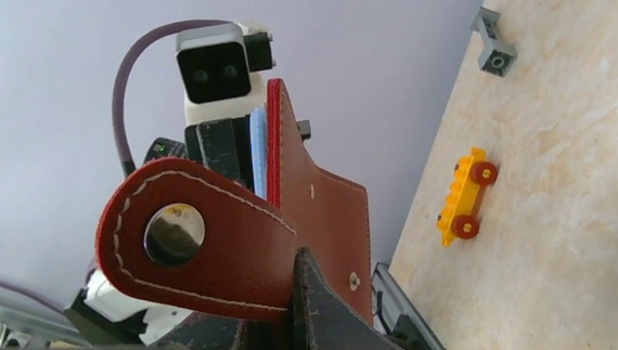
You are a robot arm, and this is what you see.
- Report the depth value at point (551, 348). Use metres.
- 0.36 metres.
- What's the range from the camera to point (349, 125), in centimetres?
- 82 centimetres.
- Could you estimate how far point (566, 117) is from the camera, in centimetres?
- 44 centimetres.
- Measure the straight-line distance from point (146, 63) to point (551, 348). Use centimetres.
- 71 centimetres.
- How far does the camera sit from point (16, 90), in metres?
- 0.78 metres.
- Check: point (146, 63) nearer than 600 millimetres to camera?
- No.
